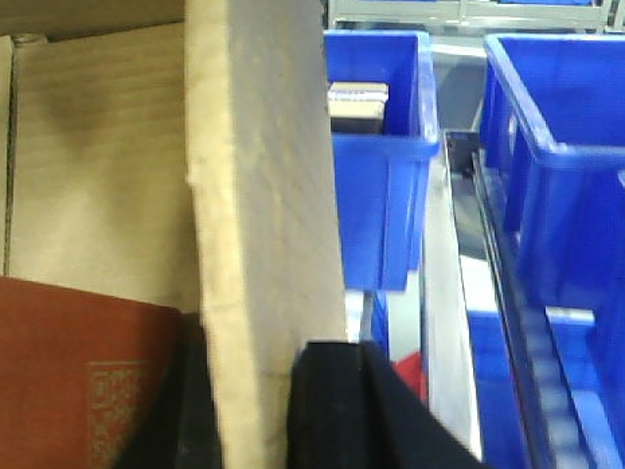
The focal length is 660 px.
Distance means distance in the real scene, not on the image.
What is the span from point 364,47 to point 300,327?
38.11 inches

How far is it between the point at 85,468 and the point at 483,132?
872mm

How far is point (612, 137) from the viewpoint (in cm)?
100.8

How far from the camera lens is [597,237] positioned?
61.8 cm

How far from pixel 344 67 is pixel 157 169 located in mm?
778

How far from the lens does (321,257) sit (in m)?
0.146

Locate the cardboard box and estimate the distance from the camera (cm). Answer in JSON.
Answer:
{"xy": [253, 175], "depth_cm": 8.3}

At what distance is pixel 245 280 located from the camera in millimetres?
74

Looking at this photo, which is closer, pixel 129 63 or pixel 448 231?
pixel 129 63

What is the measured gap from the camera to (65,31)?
282 mm

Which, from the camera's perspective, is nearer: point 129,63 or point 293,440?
point 293,440

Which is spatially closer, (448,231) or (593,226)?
(593,226)

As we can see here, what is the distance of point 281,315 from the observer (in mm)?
94

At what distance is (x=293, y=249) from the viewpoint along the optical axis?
0.110 meters

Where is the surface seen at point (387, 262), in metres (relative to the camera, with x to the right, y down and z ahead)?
(0.083, 0.031, 0.748)

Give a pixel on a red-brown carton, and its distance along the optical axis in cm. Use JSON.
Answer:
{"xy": [19, 405], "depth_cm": 13.9}

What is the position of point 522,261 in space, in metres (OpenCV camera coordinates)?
(0.208, 0.026, 0.686)

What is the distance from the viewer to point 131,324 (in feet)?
0.634

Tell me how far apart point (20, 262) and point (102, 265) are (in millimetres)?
40
